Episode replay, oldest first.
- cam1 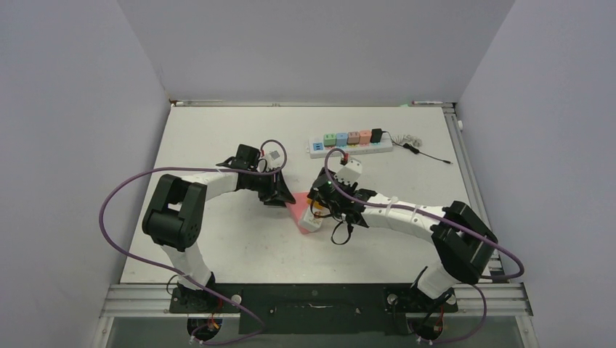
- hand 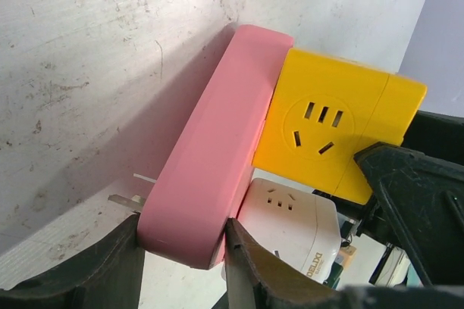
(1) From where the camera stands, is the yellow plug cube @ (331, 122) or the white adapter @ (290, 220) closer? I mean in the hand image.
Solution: The yellow plug cube
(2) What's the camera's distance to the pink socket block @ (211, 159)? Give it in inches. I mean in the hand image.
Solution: 5.3 in
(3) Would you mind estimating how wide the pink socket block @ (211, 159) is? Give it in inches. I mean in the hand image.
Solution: 1.2 in
